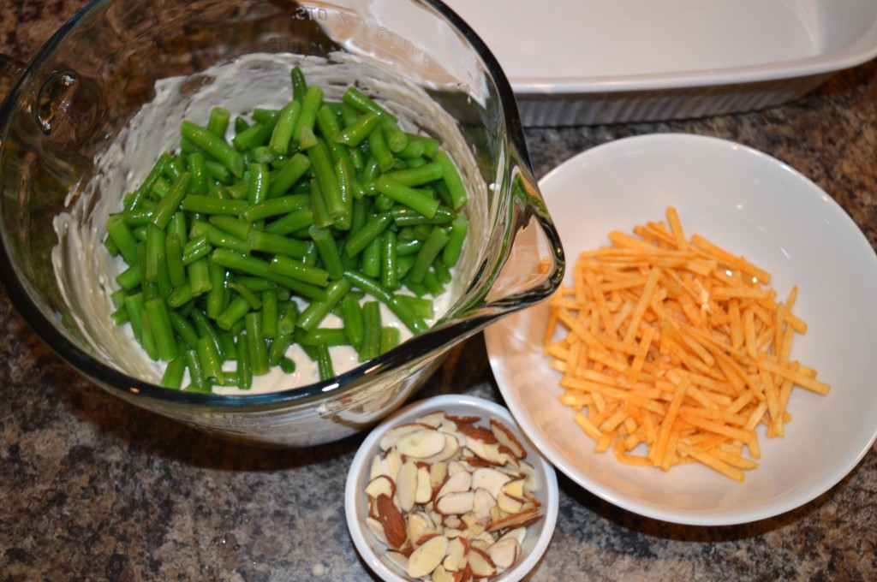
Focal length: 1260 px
the sliced almond @ column 391, row 521 measured length: 0.9 inches
the sliced almond @ column 391, row 521 aperture needed: 0.4 inches
